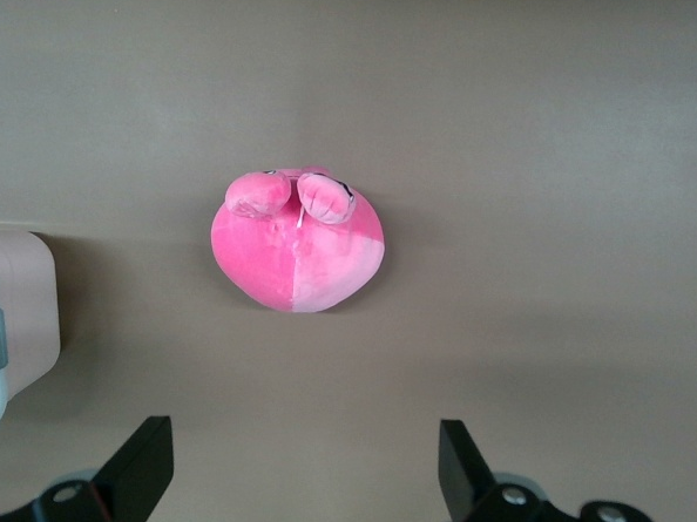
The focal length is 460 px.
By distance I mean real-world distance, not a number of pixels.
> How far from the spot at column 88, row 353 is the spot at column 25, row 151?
27.2 cm
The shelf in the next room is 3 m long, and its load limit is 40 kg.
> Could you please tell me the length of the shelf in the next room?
3 m
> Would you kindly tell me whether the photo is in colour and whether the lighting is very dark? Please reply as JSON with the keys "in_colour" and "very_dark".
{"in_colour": true, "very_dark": false}
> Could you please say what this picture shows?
A round pink plush toy rests on a plain greyish surface, with two black gripper fingers at the bottom and part of a pale, rounded object at the left edge.
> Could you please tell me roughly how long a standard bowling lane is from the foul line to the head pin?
A standard bowling lane is about 18.3 metres (60 feet) from the foul line to the head pin.
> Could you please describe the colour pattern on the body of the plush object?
Two shades of pink, side by side
